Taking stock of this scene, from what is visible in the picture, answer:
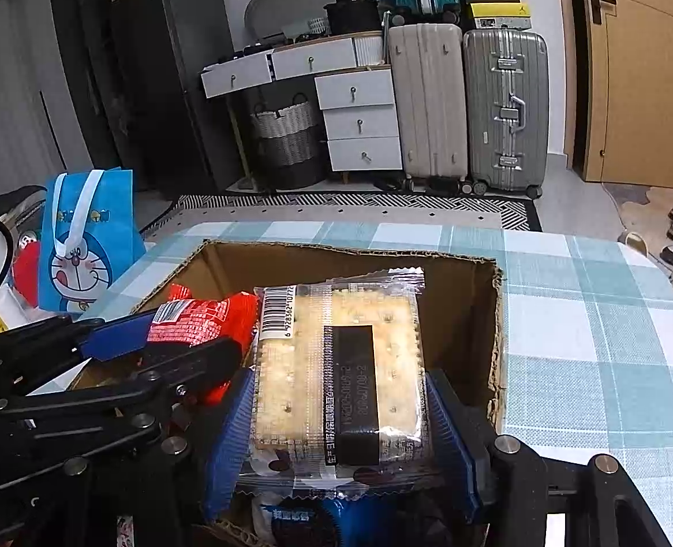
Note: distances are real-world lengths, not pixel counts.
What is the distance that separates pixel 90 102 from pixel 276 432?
332.2 cm

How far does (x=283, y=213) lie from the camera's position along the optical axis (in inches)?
65.21

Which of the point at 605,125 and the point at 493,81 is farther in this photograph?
the point at 605,125

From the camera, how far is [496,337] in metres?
0.12

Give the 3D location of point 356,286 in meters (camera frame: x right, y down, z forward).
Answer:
(0.007, 0.005, 0.129)

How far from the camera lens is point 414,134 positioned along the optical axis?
149.6 cm

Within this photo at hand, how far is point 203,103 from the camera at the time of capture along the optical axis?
6.045 feet

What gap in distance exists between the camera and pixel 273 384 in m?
0.10

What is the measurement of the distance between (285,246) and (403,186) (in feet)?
5.05

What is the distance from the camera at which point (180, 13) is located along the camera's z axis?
1.52m

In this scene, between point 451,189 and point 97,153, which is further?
point 97,153

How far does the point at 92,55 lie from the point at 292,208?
2293 millimetres

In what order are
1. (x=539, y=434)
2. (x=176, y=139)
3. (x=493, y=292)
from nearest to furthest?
(x=493, y=292), (x=539, y=434), (x=176, y=139)

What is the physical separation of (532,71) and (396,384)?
60.44 inches

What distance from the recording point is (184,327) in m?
0.15

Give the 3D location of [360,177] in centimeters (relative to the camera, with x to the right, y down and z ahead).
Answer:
(12.3, -49.8, 178.8)

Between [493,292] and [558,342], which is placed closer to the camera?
[493,292]

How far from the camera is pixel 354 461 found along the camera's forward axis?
8.8 cm

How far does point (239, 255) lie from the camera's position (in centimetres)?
22.9

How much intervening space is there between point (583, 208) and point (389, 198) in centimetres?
93.2

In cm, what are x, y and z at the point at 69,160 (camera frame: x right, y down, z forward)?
(-251.3, -110.2, 252.9)

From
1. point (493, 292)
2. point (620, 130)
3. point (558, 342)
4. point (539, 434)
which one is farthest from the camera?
point (620, 130)

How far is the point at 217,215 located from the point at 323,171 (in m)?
0.62
